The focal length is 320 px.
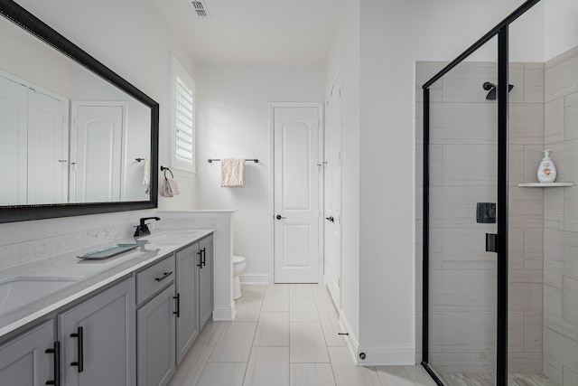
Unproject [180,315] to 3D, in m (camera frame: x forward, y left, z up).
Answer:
(2.06, 0.69, -0.78)

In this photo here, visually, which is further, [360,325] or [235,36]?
[235,36]

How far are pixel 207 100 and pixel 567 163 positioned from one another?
3.72m

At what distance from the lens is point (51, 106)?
1568 millimetres

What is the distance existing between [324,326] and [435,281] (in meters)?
1.16

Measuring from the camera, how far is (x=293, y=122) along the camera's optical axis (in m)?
4.13

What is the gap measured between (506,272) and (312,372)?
134cm

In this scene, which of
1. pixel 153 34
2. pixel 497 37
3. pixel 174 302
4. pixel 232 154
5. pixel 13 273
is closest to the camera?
pixel 13 273

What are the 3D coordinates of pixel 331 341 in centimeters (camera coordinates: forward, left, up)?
(257, -34, -118)

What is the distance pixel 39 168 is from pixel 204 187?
8.55 ft

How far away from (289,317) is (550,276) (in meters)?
2.14

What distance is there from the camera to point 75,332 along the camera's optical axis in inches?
41.9

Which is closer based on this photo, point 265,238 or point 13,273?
point 13,273

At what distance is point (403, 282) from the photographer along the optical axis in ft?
7.22

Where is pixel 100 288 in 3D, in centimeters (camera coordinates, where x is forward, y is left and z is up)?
(122, 71, -36)

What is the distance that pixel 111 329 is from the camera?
50.6 inches

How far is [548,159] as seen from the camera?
53.1 inches

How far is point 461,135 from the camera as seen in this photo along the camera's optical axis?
189 centimetres

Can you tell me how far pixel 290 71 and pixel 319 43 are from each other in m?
0.68

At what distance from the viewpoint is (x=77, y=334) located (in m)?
1.07

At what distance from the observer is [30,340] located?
0.88 metres

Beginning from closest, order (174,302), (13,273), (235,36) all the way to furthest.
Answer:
(13,273)
(174,302)
(235,36)

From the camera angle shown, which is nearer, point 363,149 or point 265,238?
point 363,149
